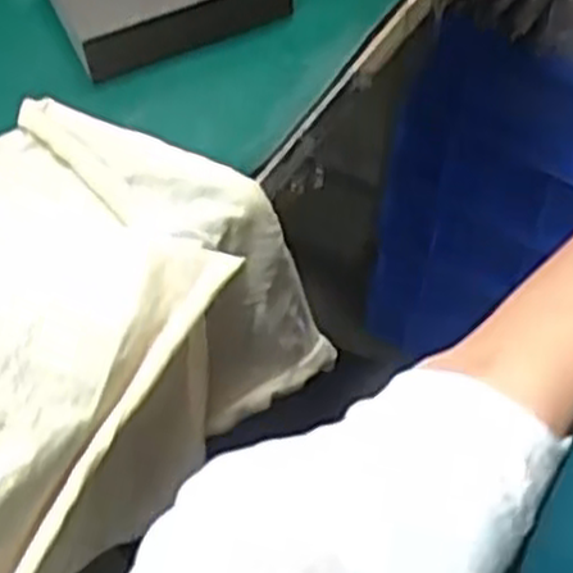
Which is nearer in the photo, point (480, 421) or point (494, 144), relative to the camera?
point (480, 421)

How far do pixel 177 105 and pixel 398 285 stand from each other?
66.5cm

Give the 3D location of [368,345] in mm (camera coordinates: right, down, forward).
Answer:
(122, 88, 1438)

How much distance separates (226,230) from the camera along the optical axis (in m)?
0.370

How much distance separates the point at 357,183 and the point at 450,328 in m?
0.225

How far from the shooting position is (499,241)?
94.3 cm

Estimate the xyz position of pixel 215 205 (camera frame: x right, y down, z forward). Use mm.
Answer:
(-27, -31, 371)

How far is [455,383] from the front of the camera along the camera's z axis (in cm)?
26.4

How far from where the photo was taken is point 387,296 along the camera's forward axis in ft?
3.512

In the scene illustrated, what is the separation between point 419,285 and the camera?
1.036 m

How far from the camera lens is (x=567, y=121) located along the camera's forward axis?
758 mm

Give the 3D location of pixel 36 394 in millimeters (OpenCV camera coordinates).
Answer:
(-84, 36, 323)

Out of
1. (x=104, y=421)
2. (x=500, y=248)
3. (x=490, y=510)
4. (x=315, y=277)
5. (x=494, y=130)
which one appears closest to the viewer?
(x=490, y=510)

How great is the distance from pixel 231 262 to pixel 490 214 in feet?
1.990

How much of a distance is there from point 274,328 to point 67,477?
11.5cm

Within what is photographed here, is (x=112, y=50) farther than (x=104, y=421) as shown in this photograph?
Yes

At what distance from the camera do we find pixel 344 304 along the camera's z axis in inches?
54.35

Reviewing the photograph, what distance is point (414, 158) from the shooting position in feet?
2.900

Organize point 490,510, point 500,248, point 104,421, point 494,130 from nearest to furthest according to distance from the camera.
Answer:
1. point 490,510
2. point 104,421
3. point 494,130
4. point 500,248

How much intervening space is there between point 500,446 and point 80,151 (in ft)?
0.687

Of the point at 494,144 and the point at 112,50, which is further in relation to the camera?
the point at 494,144

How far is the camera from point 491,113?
78.9cm

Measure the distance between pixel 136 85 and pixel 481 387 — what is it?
0.222 metres
